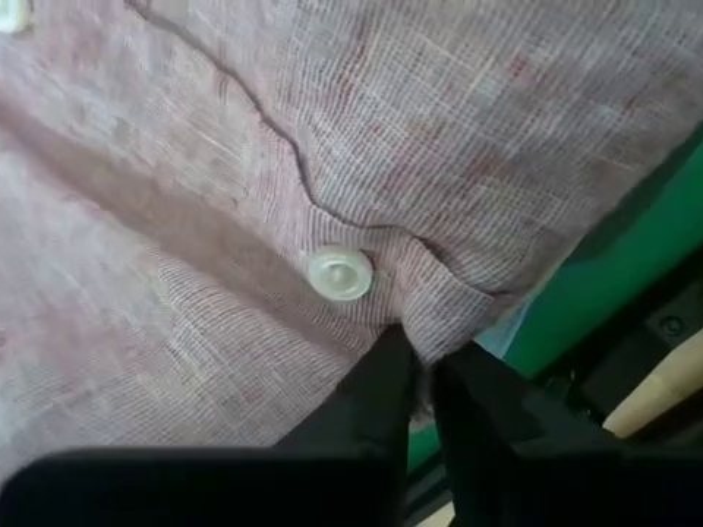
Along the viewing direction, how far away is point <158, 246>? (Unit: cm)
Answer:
Around 13.6cm.
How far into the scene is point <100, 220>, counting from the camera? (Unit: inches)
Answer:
Roughly 5.6in.
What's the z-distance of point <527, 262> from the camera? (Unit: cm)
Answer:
Roughly 9.3cm from the viewpoint.
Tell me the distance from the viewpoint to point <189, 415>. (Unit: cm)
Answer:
Depth: 13.4cm.
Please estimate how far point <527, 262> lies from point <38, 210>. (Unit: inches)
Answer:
5.7in
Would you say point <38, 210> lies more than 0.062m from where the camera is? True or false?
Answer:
true
